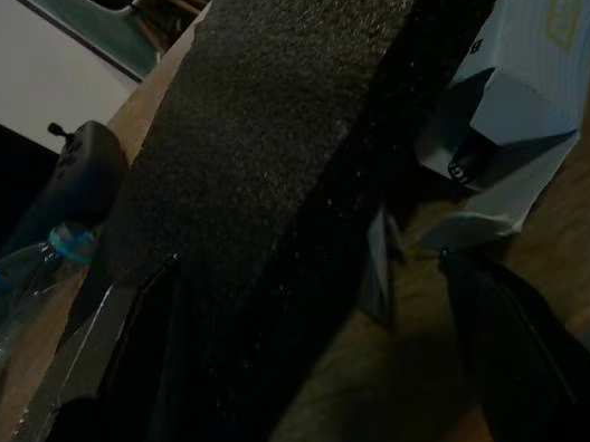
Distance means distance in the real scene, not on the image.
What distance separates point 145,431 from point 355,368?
My estimate is 2.1in.
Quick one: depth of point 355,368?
Around 4.4in.
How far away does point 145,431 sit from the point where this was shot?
About 3.0in from the camera.
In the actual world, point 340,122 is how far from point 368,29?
My estimate is 0.9in.
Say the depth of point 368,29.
I'd estimate 3.8in.
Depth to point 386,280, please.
Estimated at 4.2in.
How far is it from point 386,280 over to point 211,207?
Just about 1.9in.
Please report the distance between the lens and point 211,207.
4.7in, roughly.
